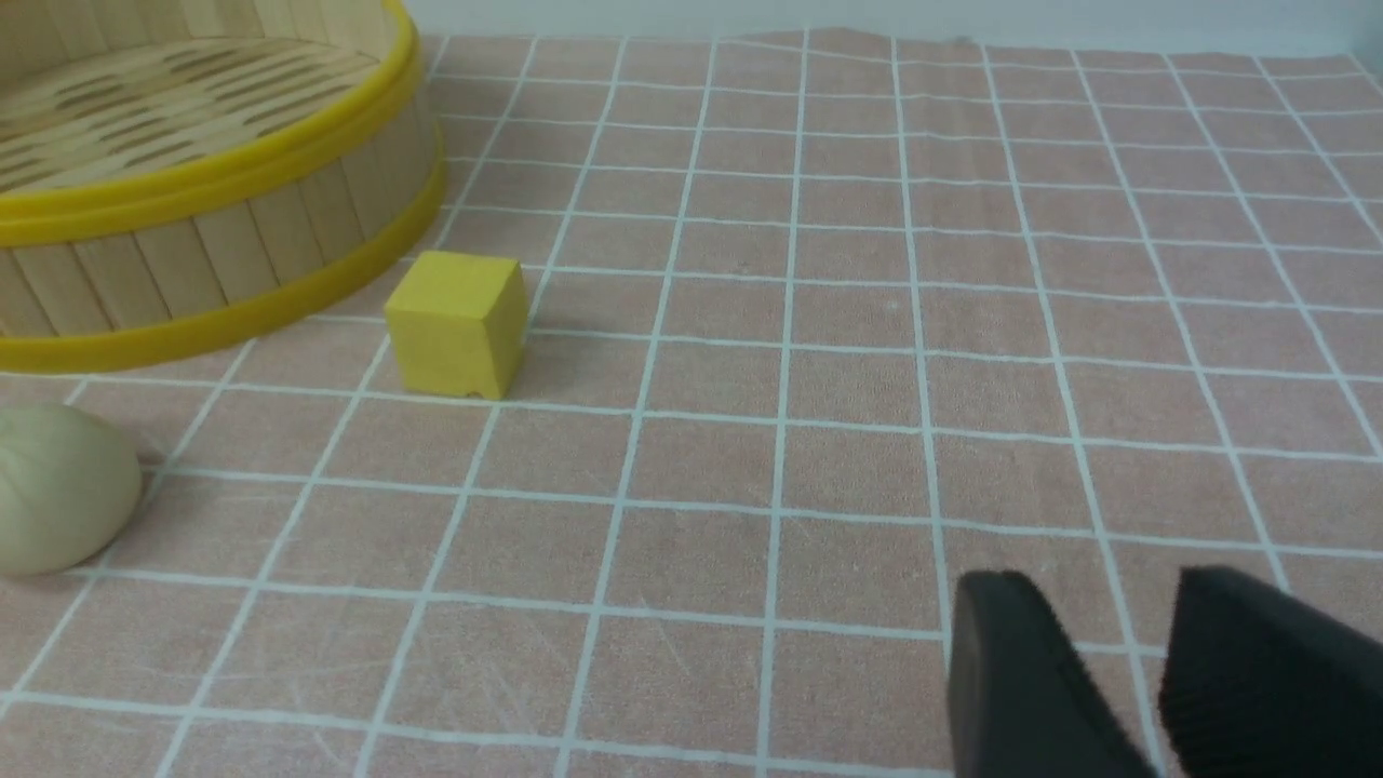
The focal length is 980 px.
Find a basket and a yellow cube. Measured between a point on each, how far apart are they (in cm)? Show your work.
Basket: at (223, 160), depth ≈ 32.5 cm
Yellow cube: at (458, 300), depth ≈ 31.8 cm
Offset across the image ≈ 9.2 cm
Depth offset = 32.5 - 31.8 = 0.7 cm
Total distance = sqrt(offset across the image^2 + depth offset^2) = sqrt(9.2^2 + 0.7^2) = 9.2 cm
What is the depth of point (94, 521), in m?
0.28
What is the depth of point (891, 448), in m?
0.31
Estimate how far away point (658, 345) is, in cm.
35.5
